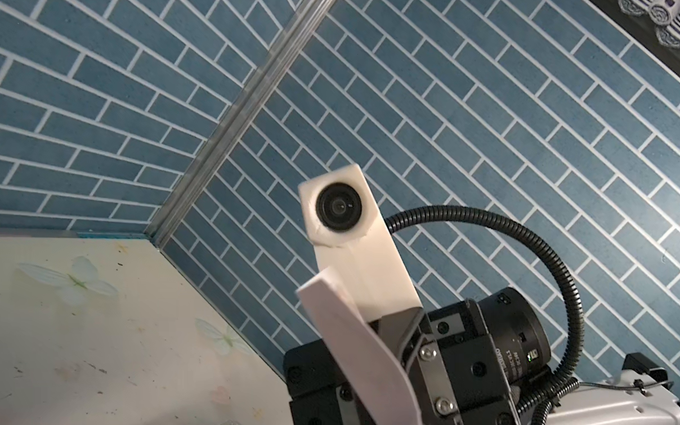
the spot at pixel (207, 203) camera depth: 78.8 cm.
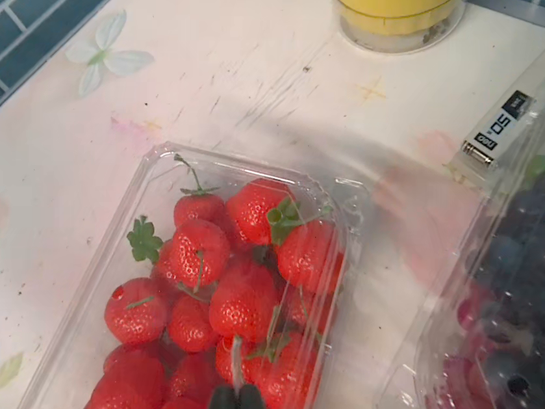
the spot at pixel (397, 376) camera depth: 28.4 cm.
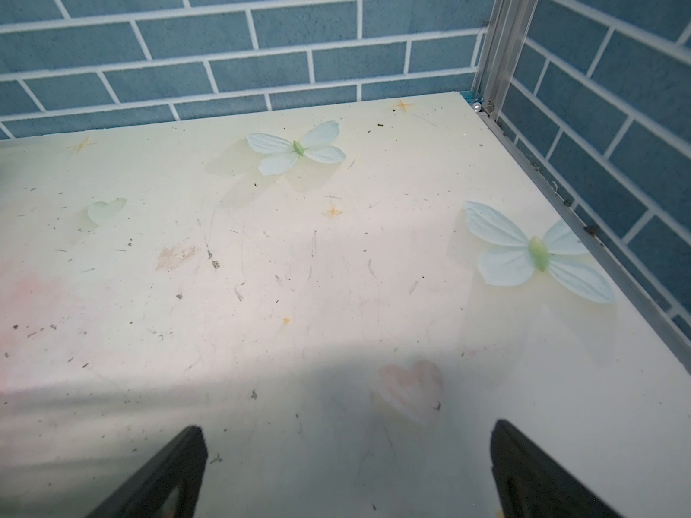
the spot at pixel (80, 338) camera depth: 18.5 cm.
